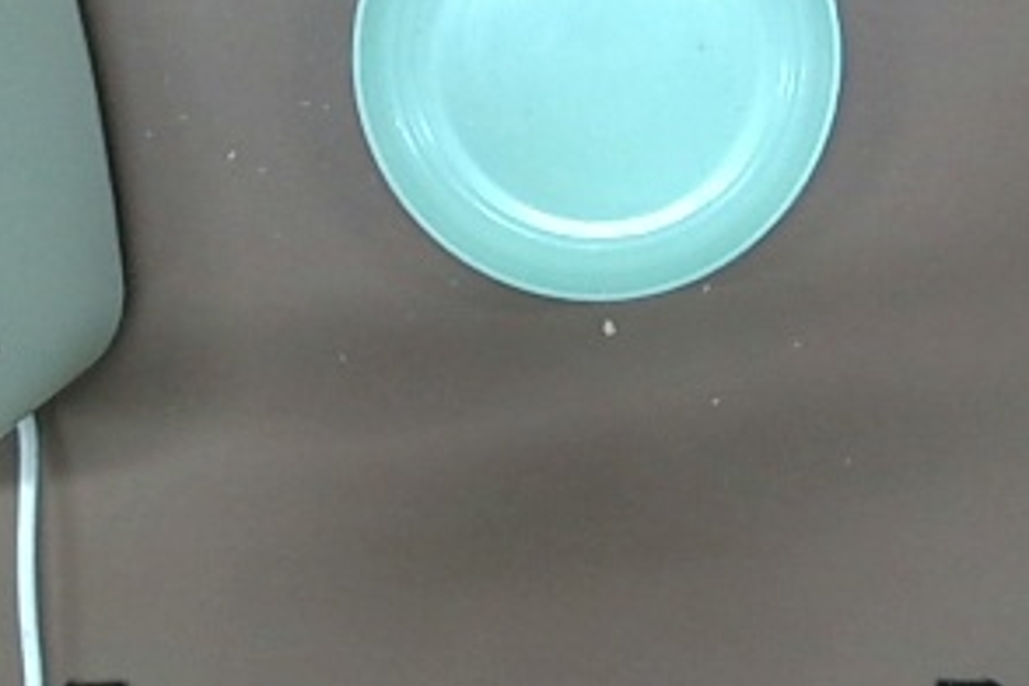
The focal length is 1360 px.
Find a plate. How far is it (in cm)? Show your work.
Position in the image: (600, 8)
Opposite edges: (355, 56), (838, 56)
Span in pixels = 838 - 355 = 483 px
True span: about 19.8 cm
Depth = focal length * true span / span in pixels = 1360 * 19.8 / 483 = 55.8 cm
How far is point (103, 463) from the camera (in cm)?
60.0
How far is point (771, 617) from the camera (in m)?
0.621
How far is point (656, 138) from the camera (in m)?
0.575
